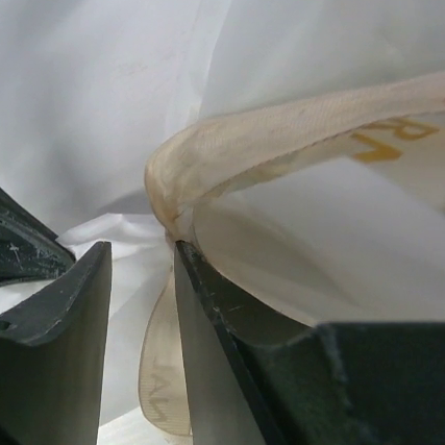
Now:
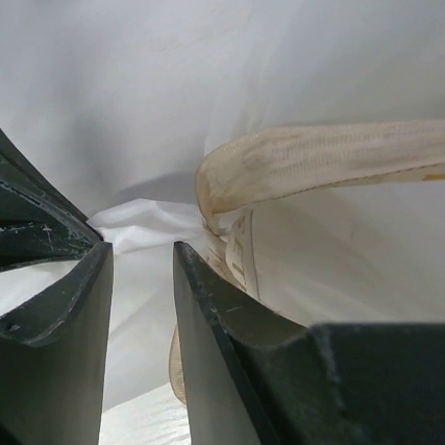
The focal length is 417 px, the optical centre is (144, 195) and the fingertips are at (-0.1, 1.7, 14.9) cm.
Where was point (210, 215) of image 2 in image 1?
[170, 221]
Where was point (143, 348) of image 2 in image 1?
[115, 367]
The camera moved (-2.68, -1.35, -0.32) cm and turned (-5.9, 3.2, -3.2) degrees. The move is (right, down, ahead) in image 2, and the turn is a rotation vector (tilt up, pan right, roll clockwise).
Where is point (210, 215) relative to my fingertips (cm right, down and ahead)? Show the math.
Same point in image 1: (170, 221)
Lens distortion: small
Corrected for the turn = (170, 221) rotated by (5.9, -3.2, 3.2) degrees = (146, 179)
Shift in x = 146 − 210 = -64 px
Pixels from centre = 146 − 144 = 2 px
Depth = (focal length × move right − pixels from centre × move ahead) ÷ shift = (417 × (-2.68) − 2 × (-0.32)) ÷ (-64) = (-1117.56 − (-0.64)) ÷ (-64) = -1116.92 ÷ (-64) = 17.5 cm
Right of the camera = (x − centre x) × depth ÷ focal length = (210 − 144) × 17.5 ÷ 417 = 2.8 cm
Down from the camera = (y − centre y) × depth ÷ focal length = (215 − 195) × 17.5 ÷ 417 = 0.8 cm
Offset = (right, down, depth) − fingertips = (2.8, 0.8, 17.5) − (-0.1, 1.7, 14.9) = (2.9, -0.9, 2.6) cm
Between the fingers? no
